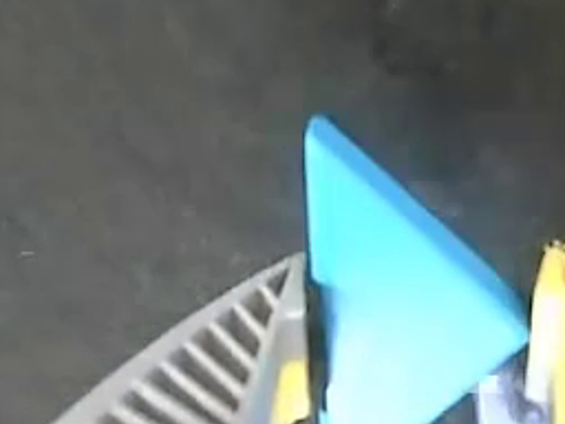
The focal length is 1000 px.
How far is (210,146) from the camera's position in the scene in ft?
0.491

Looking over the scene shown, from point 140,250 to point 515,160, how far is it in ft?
0.197

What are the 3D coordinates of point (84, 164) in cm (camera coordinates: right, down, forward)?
(-2.9, -0.7, 15.4)

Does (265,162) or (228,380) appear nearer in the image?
(228,380)

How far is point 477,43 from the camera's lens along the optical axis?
13.6 centimetres

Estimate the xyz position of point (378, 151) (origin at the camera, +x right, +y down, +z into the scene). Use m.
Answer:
(0.014, -0.009, 0.146)

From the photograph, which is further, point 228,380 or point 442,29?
point 442,29

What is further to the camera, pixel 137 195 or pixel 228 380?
pixel 137 195

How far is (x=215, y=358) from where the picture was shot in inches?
4.44

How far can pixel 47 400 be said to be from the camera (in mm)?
179

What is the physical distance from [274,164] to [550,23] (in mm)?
45

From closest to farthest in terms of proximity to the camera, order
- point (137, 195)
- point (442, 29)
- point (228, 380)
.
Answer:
point (228, 380) → point (442, 29) → point (137, 195)

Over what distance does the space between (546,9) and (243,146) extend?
48 millimetres

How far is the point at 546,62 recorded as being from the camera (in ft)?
0.445

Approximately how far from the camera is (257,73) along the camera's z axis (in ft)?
0.468

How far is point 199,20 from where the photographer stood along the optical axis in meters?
0.140

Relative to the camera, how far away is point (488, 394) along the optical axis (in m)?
0.154

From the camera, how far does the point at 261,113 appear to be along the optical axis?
146mm

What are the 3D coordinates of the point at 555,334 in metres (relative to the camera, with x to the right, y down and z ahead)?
(0.032, 0.014, 0.116)

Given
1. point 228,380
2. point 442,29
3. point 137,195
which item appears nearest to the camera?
point 228,380

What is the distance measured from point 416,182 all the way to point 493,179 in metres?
0.011

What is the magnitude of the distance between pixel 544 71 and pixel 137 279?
0.072 meters

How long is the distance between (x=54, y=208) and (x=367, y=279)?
0.189 ft
